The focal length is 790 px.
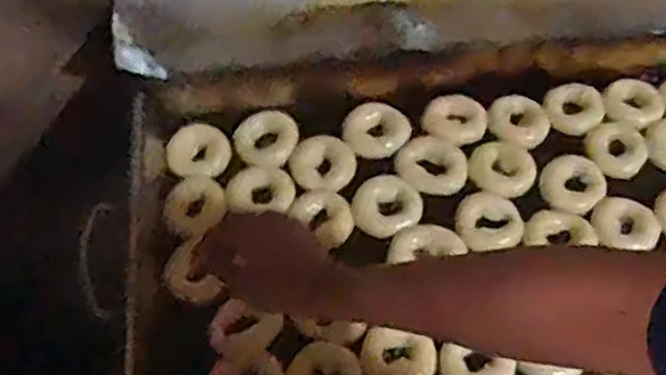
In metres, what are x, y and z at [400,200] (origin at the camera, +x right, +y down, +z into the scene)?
(0.077, 0.015, 0.894)

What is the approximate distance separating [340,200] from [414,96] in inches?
6.71

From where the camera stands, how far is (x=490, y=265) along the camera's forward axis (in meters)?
0.550

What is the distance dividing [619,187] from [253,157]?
0.423m

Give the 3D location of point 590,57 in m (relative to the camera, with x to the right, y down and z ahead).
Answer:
(0.309, -0.156, 0.934)

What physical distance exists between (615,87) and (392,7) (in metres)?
0.289

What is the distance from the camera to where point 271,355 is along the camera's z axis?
798 millimetres

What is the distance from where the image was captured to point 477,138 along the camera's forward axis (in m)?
0.935

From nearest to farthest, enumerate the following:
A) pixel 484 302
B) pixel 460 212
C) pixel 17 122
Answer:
pixel 484 302
pixel 460 212
pixel 17 122

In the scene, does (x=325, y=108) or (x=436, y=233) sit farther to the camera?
(x=325, y=108)

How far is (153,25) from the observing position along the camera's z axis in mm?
934

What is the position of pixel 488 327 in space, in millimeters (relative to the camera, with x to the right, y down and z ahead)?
(111, 100, 548)

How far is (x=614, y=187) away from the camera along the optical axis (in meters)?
0.884

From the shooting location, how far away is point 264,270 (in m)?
0.668

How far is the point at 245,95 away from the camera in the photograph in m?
0.942

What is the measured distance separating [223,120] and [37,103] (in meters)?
0.221

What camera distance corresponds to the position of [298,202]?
2.953 feet

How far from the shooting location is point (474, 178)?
89.6 centimetres

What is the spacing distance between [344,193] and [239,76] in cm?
17.8

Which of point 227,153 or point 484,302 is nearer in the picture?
point 484,302

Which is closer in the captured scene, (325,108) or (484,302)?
(484,302)

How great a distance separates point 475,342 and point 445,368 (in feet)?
0.707

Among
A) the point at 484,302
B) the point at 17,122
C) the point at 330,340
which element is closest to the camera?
the point at 484,302
